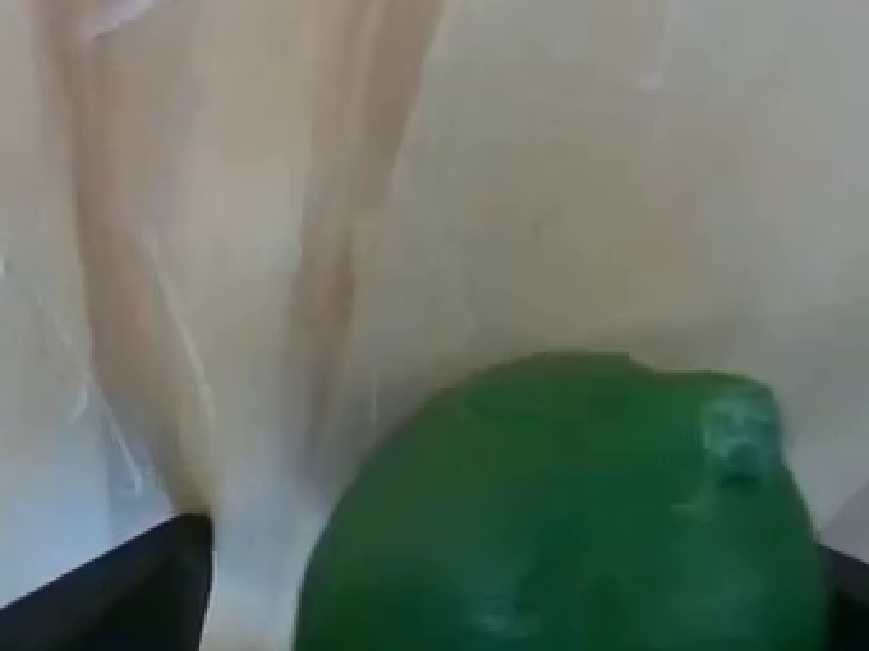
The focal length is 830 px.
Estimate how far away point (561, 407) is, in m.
0.079
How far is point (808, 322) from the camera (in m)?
0.087
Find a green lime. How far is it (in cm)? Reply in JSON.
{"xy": [561, 608], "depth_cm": 7.5}
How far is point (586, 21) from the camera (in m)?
0.064
